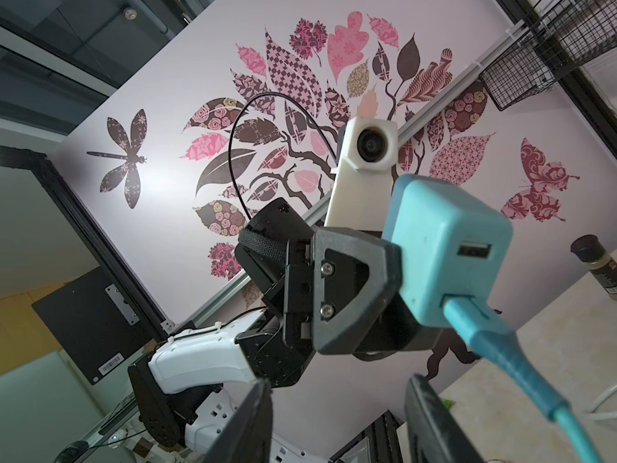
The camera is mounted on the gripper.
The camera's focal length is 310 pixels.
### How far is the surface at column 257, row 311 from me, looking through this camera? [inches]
Somewhere near 15.0 inches.

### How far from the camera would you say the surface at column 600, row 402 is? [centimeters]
It's roughly 37.4 centimeters from the lens.

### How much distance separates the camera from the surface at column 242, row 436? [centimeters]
The depth is 7.4 centimeters.

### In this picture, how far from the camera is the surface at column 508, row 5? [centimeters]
The surface at column 508, row 5 sits about 58.8 centimeters away.

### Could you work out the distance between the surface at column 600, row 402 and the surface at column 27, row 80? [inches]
Roughly 119.9 inches.

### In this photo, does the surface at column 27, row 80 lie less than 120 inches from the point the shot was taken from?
yes

